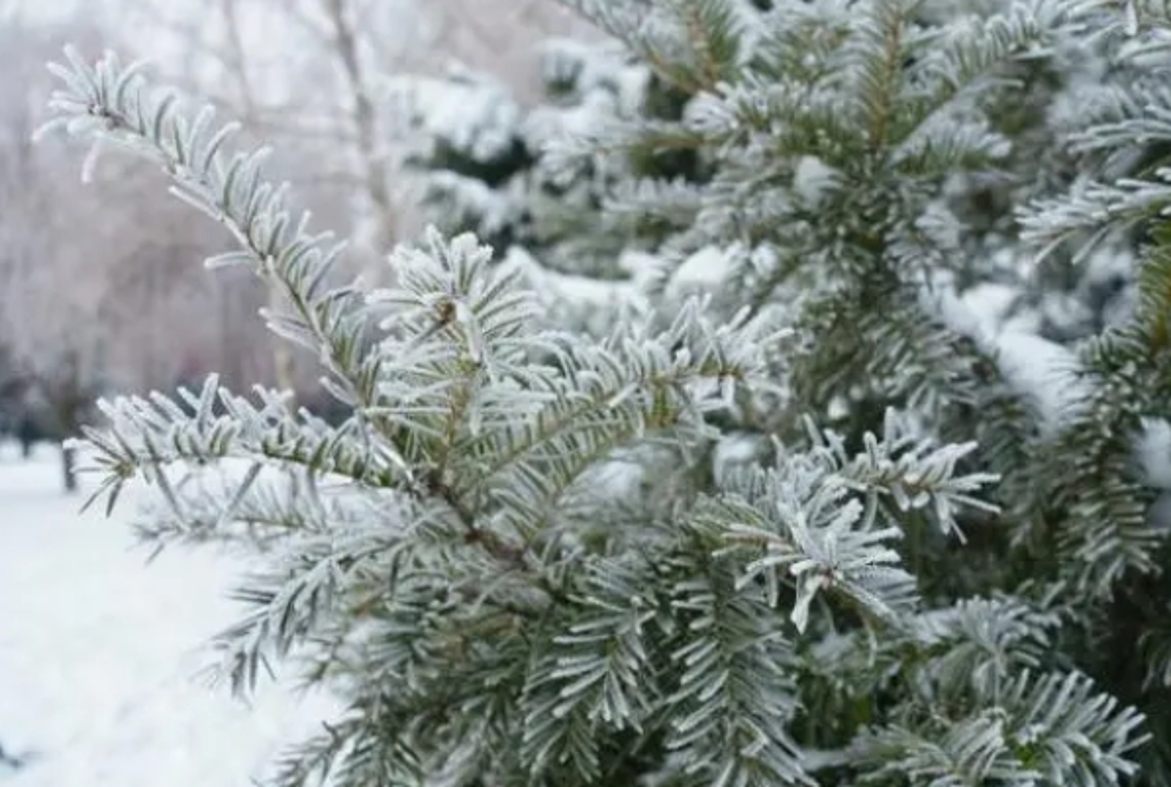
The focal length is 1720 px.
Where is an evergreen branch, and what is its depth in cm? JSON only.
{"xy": [228, 203], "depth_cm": 76.7}
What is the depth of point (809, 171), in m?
1.048
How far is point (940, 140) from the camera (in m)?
1.033
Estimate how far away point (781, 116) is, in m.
1.014
